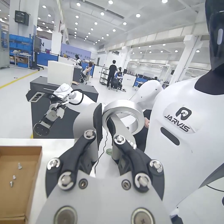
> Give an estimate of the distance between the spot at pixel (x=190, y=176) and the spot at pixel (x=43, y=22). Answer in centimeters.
902.1 cm
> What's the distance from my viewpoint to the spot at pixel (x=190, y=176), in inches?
10.8 in
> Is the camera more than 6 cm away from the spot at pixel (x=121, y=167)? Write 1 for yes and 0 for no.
1
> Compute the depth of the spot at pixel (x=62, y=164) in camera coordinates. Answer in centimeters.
7.0 cm
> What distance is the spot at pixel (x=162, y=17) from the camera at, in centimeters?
496.5 cm
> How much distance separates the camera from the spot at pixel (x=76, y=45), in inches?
261.2 in
